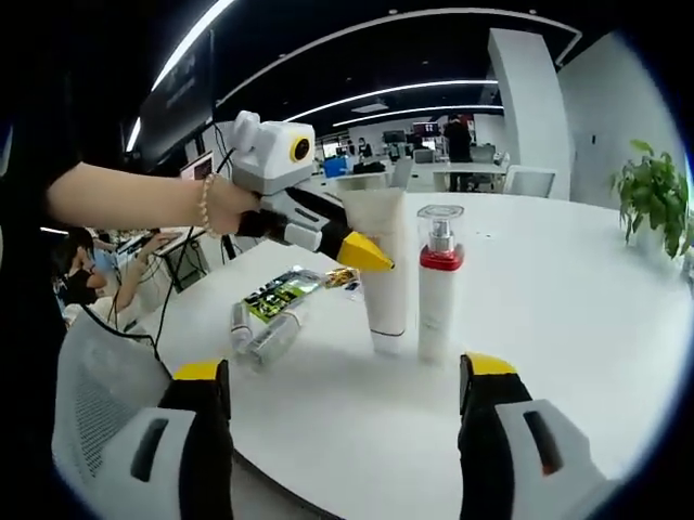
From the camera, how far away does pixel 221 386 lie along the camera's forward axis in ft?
0.257

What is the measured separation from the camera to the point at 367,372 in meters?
0.242

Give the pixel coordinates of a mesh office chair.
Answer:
(92, 379)

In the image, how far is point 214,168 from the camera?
0.639 m

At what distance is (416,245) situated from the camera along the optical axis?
20.79 inches

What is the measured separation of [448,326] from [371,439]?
134 mm

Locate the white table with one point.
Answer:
[564,325]

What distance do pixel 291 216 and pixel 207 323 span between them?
0.329m

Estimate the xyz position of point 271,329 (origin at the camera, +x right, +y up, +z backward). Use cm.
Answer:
(-10.0, -9.5, -29.6)

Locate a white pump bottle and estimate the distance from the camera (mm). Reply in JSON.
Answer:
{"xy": [436, 284], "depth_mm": 192}

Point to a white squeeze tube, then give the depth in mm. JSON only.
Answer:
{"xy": [387, 277], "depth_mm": 217}

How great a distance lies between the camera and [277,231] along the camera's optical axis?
0.689 ft

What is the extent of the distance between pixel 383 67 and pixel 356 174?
257.3cm

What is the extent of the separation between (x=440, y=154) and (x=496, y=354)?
498.3 centimetres

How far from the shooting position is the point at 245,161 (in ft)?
0.611

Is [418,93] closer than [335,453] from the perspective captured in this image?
No

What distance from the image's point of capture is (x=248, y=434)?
0.176m

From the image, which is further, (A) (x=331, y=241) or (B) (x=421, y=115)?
(B) (x=421, y=115)

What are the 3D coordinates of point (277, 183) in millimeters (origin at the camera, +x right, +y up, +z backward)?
(-63, 72, -200)

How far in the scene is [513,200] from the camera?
2.477 ft

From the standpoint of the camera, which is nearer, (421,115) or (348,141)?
(421,115)
